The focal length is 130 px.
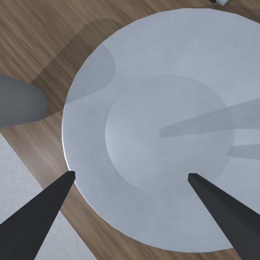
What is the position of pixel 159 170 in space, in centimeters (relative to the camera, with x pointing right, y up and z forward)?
(3.6, -5.1, 16.9)

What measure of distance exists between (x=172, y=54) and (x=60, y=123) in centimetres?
17.5

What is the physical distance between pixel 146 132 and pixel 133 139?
0.77 inches

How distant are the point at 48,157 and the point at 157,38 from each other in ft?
0.74

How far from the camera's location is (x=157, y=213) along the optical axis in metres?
0.17

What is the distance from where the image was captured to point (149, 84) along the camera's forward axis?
160 mm

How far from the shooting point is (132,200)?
17.6 centimetres

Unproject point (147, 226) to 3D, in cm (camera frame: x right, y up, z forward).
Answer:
(2.1, -11.9, 16.7)

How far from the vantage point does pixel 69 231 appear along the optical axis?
1.17 m

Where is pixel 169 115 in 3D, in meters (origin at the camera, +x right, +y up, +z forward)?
(0.046, 0.017, 0.159)

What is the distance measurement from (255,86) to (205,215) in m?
0.14

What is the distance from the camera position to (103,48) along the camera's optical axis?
0.490ft

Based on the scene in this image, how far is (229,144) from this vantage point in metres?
0.15

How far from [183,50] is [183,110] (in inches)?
2.44

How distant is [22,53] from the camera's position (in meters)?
0.20

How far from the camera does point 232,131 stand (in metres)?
0.15

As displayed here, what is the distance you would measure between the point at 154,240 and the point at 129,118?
0.15 m

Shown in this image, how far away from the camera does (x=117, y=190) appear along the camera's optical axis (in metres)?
0.18
